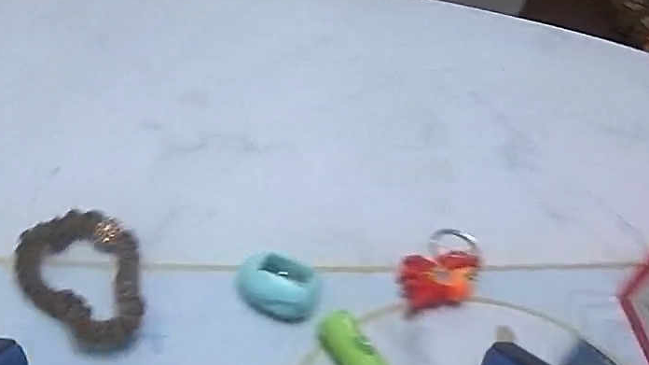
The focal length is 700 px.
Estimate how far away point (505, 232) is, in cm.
40.9
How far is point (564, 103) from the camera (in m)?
0.532
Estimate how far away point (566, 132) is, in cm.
50.5
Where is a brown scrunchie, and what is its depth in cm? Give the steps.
Position in the image: (104, 232)
Edge pixels: (20, 288), (139, 275)
Size in the image = √((139 - 20)² + (288 - 275)²) = 120 px
True size ≈ 5.6 cm
Depth = focal length × true size / size in the image = 700 × 5.6 / 120 = 32.7 cm
